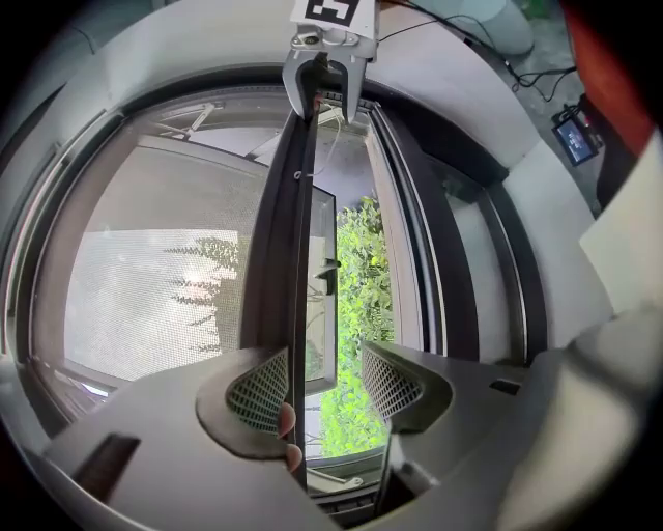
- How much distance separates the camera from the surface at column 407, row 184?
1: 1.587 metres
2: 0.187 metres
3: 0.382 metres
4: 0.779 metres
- 2
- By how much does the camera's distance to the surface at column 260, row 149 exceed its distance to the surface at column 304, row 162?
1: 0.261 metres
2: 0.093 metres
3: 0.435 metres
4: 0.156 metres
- 1
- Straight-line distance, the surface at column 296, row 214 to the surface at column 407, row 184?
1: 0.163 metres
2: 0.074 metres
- 1
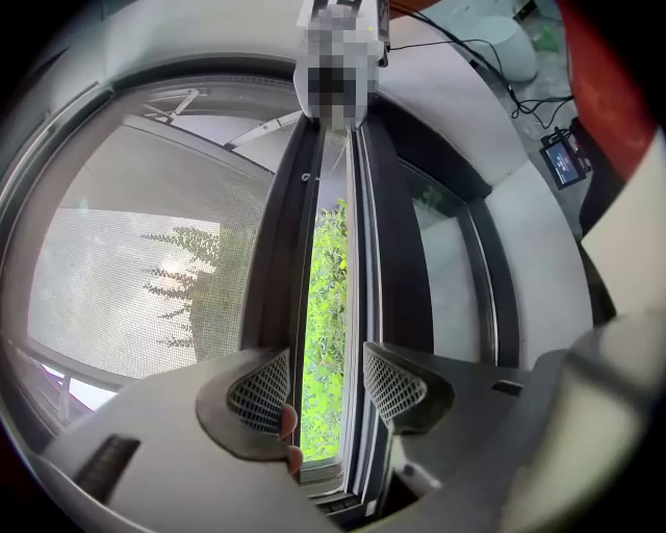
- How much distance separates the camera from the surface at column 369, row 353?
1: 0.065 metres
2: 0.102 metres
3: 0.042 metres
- 2
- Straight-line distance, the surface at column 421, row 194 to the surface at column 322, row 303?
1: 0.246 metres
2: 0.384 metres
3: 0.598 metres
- 3
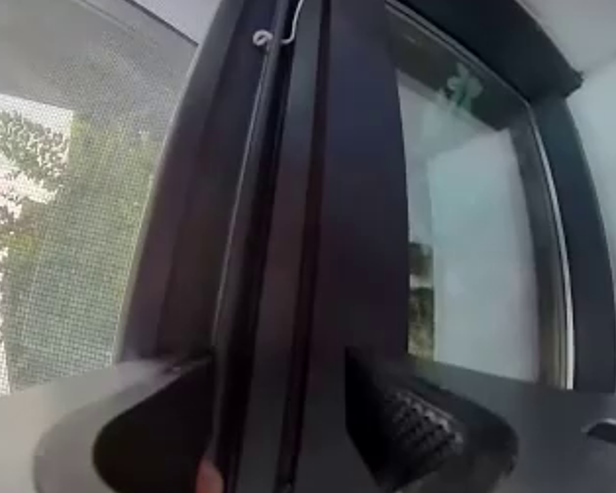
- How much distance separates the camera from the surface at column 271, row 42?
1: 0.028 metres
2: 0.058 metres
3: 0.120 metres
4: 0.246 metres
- 3
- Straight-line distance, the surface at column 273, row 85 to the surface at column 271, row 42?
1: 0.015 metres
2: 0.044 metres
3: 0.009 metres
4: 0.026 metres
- 4
